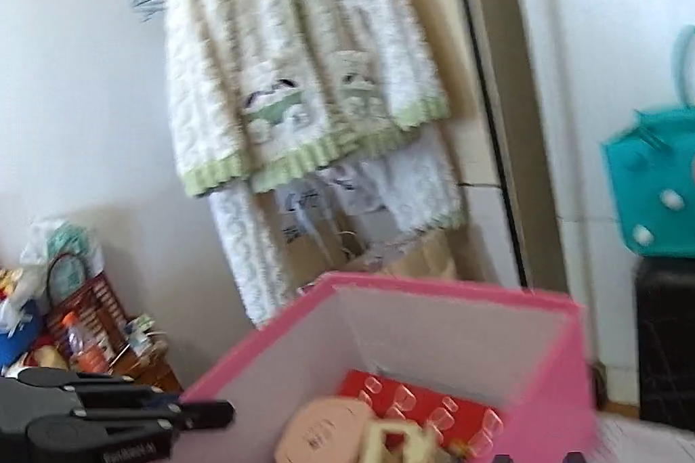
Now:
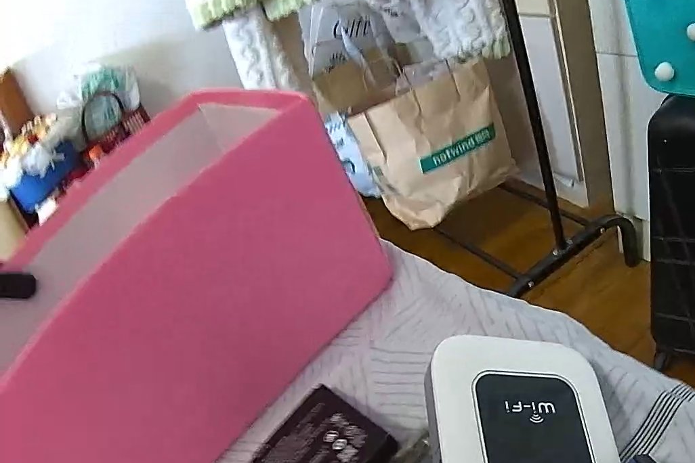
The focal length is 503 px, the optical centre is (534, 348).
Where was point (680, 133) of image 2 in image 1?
[664, 287]
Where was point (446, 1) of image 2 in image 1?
[408, 174]
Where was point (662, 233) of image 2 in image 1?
[651, 375]
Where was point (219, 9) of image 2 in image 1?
[214, 177]
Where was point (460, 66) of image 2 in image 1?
[425, 239]
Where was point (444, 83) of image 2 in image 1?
[415, 257]
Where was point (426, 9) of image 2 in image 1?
[389, 183]
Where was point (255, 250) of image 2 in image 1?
[552, 425]
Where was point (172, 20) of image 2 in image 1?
[128, 186]
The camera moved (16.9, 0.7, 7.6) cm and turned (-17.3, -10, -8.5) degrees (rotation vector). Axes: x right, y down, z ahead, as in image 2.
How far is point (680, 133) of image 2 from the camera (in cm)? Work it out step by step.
Match in image 1: (664, 287)
Lens distortion: too large to triangulate
Depth ≈ 58.3 cm
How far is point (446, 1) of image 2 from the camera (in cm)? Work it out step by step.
Match in image 1: (408, 174)
Lens distortion: too large to triangulate
Depth ≈ 91.1 cm
